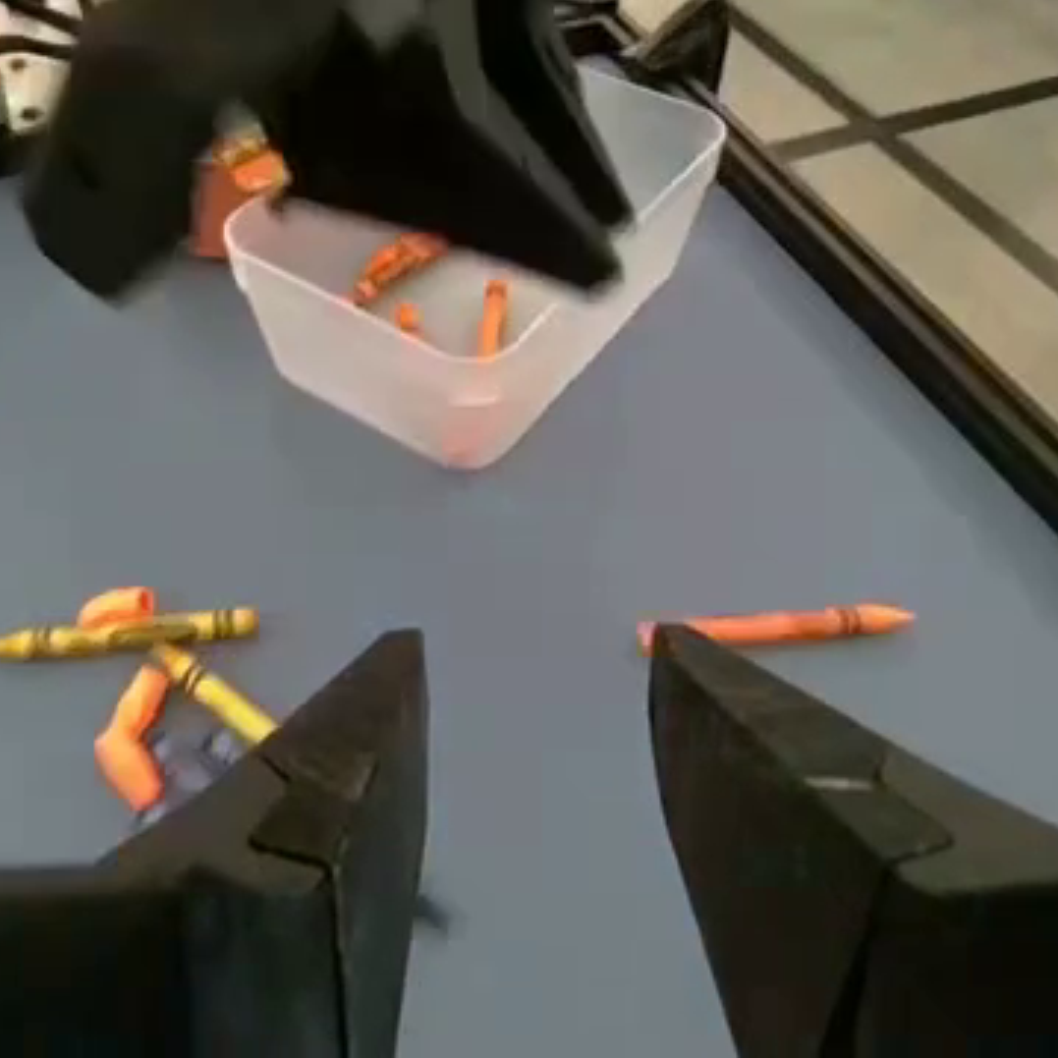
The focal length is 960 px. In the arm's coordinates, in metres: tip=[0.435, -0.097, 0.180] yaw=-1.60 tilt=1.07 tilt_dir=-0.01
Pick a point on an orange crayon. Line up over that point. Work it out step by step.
Orange crayon: pixel (844, 620)
Where the gripper would land: (501, 1052)
Error right in the picture: about 0.118 m
Error up in the picture: about 0.128 m
Picture right, in the arm's axes = (cos(yaw), sin(yaw)) = (cos(-1.60), sin(-1.60)) = (-0.029, -1.000)
Picture up, in the arm's axes = (-sin(yaw), cos(yaw)) = (1.000, -0.029)
Move = error right * picture right + error up * picture up = 0.118 * (-0.029, -1.000) + 0.128 * (1.000, -0.029) = (0.125, -0.122) m
New position = tip + move = (0.435, -0.097) + (0.125, -0.122) = (0.560, -0.219) m
Distance to move = sqrt(0.125^2 + (-0.122)^2) = 0.175 m
Lined up to begin with (within 0.02 m)? 0.175 >= 0.02, so no
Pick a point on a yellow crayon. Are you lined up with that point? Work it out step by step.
Yellow crayon: pixel (195, 679)
Where the gripper would land: (501, 1052)
Error right in the picture: about -0.095 m
Error up in the picture: about 0.105 m
Picture right, in the arm's axes = (cos(yaw), sin(yaw)) = (cos(-1.60), sin(-1.60)) = (-0.029, -1.000)
Picture up, in the arm's axes = (-sin(yaw), cos(yaw)) = (1.000, -0.029)
Move = error right * picture right + error up * picture up = -0.095 * (-0.029, -1.000) + 0.105 * (1.000, -0.029) = (0.108, 0.092) m
New position = tip + move = (0.435, -0.097) + (0.108, 0.092) = (0.543, -0.005) m
Distance to move = sqrt(0.108^2 + 0.092^2) = 0.142 m
Lined up (within 0.02 m)? 0.142 >= 0.02, so no
